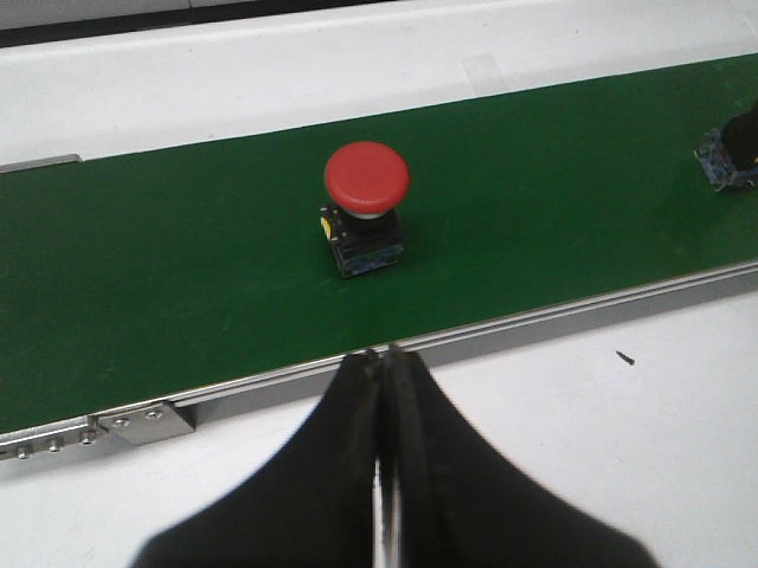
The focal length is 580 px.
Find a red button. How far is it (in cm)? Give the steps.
Location: (367, 178)
Edges: (325, 178), (409, 178)
Size in pixels = 409 - 325 = 84 px
Actual size ≈ 3.7 cm
Distance = focal length * actual size / size in pixels = 580 * 3.7 / 84 = 25.5 cm
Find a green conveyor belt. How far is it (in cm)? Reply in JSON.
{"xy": [164, 271], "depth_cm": 31.1}
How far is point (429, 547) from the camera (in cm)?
6.8
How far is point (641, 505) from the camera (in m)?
0.340
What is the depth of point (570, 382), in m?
0.371
